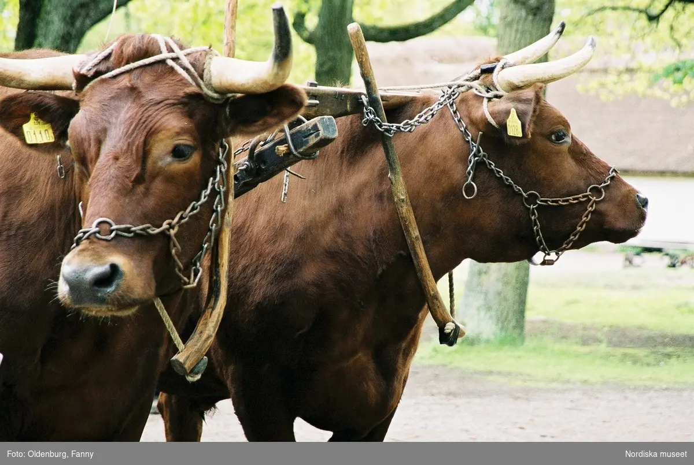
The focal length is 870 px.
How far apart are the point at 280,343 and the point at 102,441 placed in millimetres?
976

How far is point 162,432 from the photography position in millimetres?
7543

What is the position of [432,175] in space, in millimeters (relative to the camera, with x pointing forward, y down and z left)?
(4328, -281, -423)

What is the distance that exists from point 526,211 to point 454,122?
574 millimetres

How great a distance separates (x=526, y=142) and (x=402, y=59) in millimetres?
24510

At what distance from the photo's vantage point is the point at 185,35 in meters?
14.7

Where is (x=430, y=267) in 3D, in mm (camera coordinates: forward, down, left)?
(4387, 177, -420)

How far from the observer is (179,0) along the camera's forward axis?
47.8 feet

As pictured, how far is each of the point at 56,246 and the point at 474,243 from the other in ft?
6.55

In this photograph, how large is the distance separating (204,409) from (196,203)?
2.85m

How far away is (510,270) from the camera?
34.9ft

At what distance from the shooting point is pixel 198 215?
336cm

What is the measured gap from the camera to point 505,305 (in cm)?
1080

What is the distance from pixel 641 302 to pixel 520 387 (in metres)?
7.27

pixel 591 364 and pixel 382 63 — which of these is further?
pixel 382 63

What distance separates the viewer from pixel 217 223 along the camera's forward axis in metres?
3.47

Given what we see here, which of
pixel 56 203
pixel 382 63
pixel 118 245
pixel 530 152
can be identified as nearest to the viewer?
pixel 118 245

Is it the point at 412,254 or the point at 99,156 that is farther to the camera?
the point at 412,254

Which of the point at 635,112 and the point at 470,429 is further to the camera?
the point at 635,112

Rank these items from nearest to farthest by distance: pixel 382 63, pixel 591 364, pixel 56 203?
pixel 56 203
pixel 591 364
pixel 382 63

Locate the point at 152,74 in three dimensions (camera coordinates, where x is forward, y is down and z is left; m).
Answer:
(3.33, -0.60, 0.74)

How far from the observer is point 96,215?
309cm

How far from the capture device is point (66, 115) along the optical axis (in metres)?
3.56
